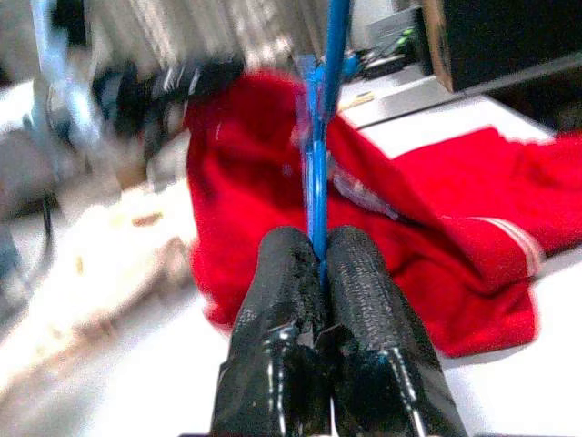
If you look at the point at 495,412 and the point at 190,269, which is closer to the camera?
the point at 495,412

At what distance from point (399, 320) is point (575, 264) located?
0.277 meters

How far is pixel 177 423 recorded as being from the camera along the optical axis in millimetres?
256

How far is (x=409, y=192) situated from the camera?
27.5 cm

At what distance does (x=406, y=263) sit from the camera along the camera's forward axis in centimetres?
29.5

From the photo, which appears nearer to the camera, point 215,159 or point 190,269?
point 215,159

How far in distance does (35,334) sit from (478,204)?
1.511 ft

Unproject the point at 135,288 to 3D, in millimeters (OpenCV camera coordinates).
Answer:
(-178, 86, 418)

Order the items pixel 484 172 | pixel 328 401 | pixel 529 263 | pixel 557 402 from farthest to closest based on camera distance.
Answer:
1. pixel 484 172
2. pixel 529 263
3. pixel 557 402
4. pixel 328 401

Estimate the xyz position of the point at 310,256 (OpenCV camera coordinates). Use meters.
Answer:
(0.004, 0.009, 0.077)

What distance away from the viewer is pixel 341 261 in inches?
2.97

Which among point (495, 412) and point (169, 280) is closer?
point (495, 412)

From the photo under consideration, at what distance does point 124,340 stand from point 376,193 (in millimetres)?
287

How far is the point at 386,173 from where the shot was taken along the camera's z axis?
0.922 ft

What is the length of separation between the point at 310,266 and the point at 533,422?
192 millimetres

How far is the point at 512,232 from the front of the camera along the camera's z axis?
10.66 inches

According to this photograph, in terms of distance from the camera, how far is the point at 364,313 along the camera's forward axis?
62 mm

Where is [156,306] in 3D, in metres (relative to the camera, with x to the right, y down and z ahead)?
(-0.148, 0.103, 0.403)

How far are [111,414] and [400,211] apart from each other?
0.919 feet

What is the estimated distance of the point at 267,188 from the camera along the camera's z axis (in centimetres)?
29.5

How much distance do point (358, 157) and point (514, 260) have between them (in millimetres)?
134

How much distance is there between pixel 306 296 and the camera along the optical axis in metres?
0.065

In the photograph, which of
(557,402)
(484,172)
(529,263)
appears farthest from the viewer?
(484,172)
